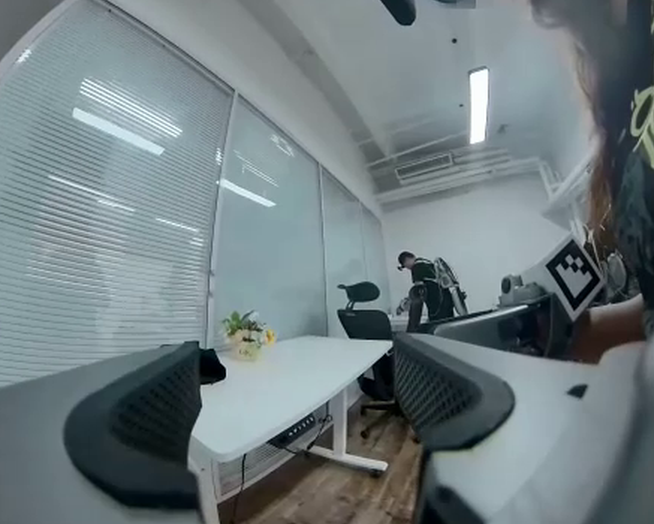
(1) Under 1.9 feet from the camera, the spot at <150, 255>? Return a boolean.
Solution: False
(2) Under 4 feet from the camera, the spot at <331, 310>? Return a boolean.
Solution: False
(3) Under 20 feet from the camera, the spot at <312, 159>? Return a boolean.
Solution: True
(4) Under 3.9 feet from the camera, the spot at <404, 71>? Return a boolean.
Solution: False
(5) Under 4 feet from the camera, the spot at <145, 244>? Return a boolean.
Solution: True
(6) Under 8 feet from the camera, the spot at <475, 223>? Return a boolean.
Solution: False
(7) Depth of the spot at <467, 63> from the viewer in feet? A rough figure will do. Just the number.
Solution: 6
